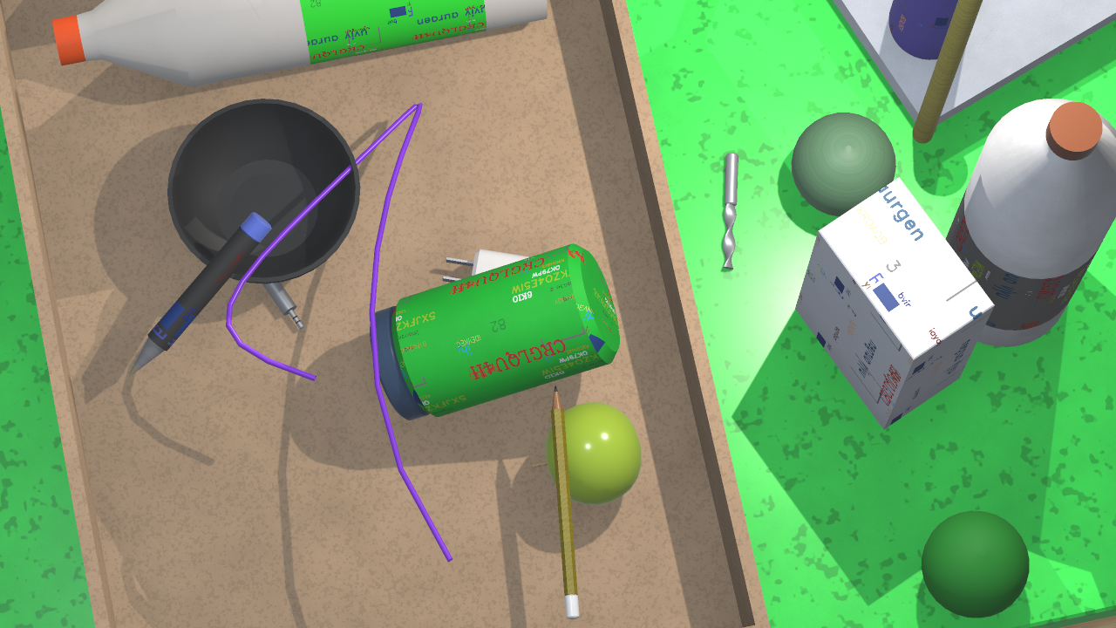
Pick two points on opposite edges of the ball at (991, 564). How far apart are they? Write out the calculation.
Actual size ≈ 6.6 cm
Edges: (922, 564), (1029, 564)
Size in pixels = 1029 − 922 = 107 px
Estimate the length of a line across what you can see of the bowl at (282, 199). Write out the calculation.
Actual size ≈ 12.0 cm
Edges: (181, 146), (347, 234)
Size in pixels = √((347 − 181)² + (234 − 146)²) = 188 px
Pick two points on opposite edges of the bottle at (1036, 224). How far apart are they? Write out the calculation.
Actual size ≈ 8.5 cm
Edges: (964, 194), (1097, 250)
Size in pixels = √((1097 − 964)² + (250 − 194)²) = 144 px
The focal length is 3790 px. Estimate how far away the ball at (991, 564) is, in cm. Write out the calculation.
Distance = focal length × actual size / size in pixels = 3790 × 6.6 / 107 = 233.8 cm
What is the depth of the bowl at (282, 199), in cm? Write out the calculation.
Distance = focal length × actual size / size in pixels = 3790 × 12.0 / 188 = 241.9 cm
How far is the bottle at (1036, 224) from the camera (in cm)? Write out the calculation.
Distance = focal length × actual size / size in pixels = 3790 × 8.5 / 144 = 223.7 cm
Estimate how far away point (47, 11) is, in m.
2.470
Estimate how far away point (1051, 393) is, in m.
2.418
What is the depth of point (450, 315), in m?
2.330
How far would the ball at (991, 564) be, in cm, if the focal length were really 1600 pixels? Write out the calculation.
Distance = focal length × actual size / size in pixels = 1600 × 6.6 / 107 = 98.7 cm
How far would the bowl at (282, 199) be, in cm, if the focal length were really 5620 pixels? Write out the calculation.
Distance = focal length × actual size / size in pixels = 5620 × 12.0 / 188 = 358.7 cm
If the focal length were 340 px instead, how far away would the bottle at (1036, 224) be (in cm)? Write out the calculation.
Distance = focal length × actual size / size in pixels = 340 × 8.5 / 144 = 20.1 cm
